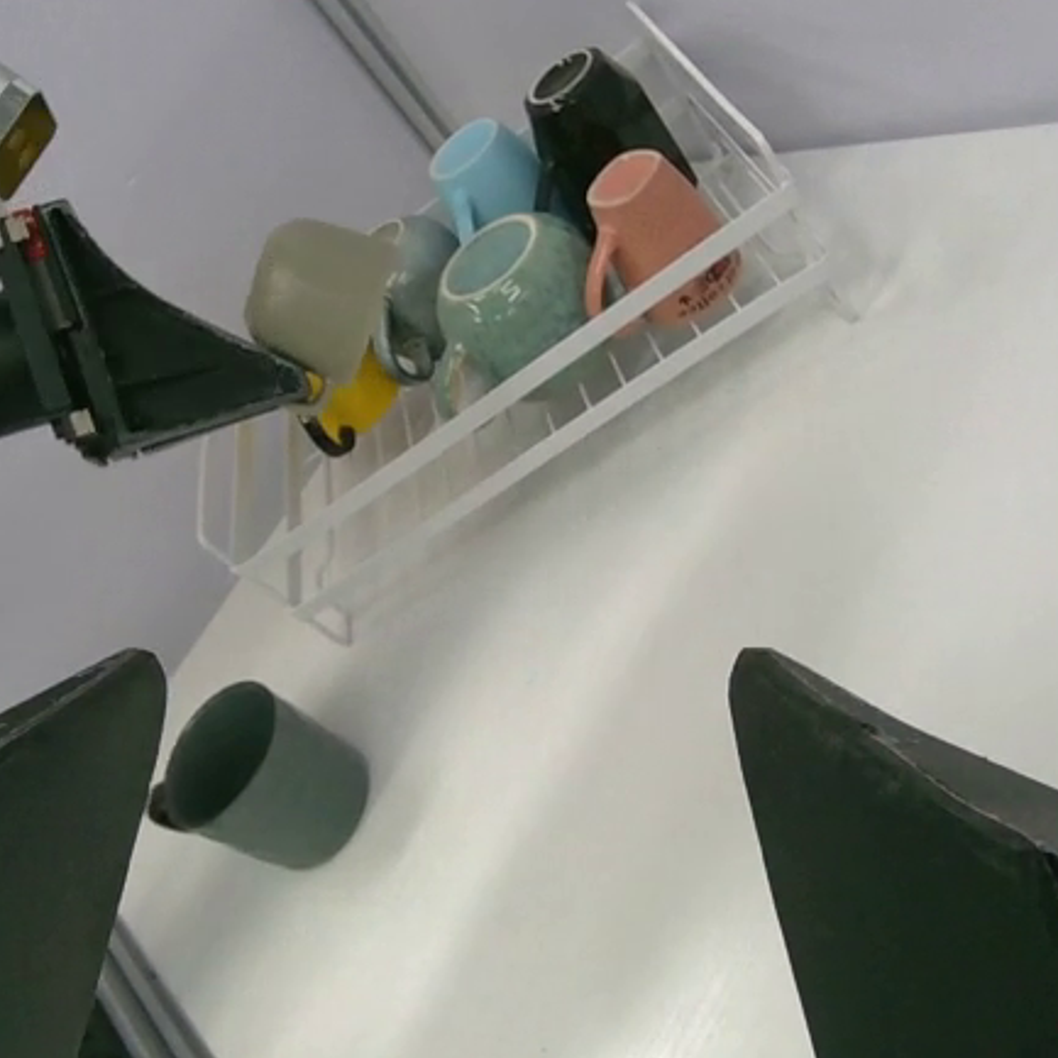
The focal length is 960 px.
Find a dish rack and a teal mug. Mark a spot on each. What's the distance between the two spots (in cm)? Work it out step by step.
Dish rack: at (313, 529), depth ≈ 59.0 cm
Teal mug: at (509, 296), depth ≈ 55.9 cm
Offset in the image plane ≈ 18.0 cm
Depth offset = 59.0 − 55.9 = 3.1 cm
Total distance = √(offset in the image plane² + depth offset²) = √(18.0² + 3.1²) = 18.3 cm
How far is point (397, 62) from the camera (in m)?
0.849
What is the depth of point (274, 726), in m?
0.530
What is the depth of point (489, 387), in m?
0.598
